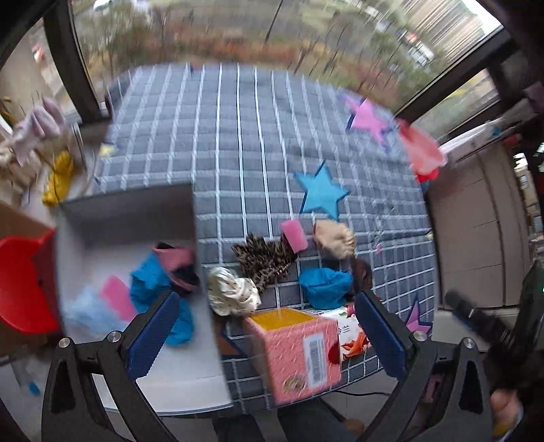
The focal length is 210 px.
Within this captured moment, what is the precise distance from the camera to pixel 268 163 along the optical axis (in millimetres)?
371

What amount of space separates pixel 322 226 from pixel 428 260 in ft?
1.132

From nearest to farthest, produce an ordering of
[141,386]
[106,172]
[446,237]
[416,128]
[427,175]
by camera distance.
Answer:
[141,386]
[106,172]
[427,175]
[416,128]
[446,237]

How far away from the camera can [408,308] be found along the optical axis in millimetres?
380

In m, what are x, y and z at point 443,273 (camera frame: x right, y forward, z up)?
(1.352, 1.150, -0.319)

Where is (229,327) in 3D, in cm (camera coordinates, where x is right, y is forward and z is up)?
(-5.6, 29.0, -14.5)

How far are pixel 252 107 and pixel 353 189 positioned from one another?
0.912 ft

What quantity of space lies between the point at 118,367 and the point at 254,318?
0.245 m

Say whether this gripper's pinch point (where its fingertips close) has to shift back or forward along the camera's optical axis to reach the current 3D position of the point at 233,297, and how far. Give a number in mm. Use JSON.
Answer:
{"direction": "forward", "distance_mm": 143}

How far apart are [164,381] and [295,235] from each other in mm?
328

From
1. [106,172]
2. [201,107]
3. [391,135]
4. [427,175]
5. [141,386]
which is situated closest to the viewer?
[141,386]

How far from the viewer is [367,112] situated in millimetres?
486

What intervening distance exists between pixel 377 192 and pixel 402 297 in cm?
24.6

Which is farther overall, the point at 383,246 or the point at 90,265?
the point at 383,246

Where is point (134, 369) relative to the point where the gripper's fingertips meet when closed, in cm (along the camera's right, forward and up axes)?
(-4.8, -7.8, -1.5)

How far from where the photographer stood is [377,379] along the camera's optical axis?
0.881 meters

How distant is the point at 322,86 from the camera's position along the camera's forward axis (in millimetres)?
456

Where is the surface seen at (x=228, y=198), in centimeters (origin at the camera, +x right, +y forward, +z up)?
(-6.4, 33.8, 5.6)

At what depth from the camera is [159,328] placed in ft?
0.254

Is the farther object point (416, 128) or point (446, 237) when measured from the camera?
point (446, 237)

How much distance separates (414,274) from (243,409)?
46.6cm

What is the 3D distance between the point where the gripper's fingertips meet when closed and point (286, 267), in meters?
0.208

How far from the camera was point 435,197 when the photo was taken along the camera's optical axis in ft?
3.956

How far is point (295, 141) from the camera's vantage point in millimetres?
399

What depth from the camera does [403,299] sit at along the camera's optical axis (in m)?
0.383

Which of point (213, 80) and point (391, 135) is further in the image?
point (391, 135)

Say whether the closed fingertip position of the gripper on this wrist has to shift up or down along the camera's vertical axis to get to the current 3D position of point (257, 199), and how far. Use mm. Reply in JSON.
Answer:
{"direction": "up", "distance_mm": 91}
